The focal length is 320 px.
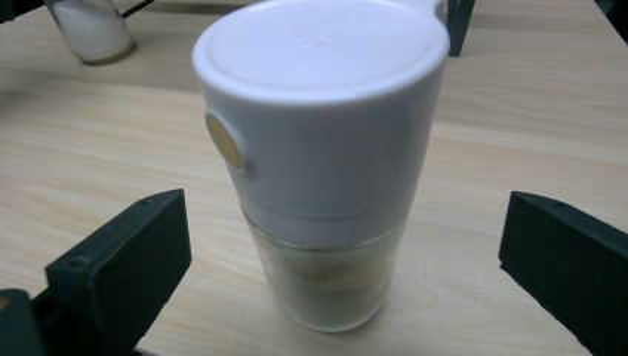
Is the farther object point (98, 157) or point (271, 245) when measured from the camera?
point (98, 157)

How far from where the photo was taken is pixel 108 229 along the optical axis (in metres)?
0.07

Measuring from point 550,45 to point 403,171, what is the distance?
1.318 feet

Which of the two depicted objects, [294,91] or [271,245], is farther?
[271,245]

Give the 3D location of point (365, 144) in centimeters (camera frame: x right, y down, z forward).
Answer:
(1.2, -0.7, 7.2)

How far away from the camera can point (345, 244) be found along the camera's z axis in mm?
99

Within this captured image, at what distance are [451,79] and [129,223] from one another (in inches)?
13.15

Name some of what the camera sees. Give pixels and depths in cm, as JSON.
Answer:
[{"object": "white-granule shaker", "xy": [89, 27], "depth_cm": 37.2}]

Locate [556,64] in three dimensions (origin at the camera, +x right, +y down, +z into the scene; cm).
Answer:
(25.6, -11.9, 33.7)

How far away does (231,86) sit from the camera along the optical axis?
2.73 inches

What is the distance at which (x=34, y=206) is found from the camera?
9.46 inches

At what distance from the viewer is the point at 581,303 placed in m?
0.07

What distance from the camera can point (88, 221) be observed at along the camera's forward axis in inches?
8.96

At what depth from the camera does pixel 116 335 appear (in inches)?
2.47

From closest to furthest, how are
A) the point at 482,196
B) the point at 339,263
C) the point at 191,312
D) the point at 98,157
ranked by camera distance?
the point at 339,263 → the point at 191,312 → the point at 482,196 → the point at 98,157

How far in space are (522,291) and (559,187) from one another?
9.3 centimetres

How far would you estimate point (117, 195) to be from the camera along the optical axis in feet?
0.80

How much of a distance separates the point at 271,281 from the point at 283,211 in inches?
2.74
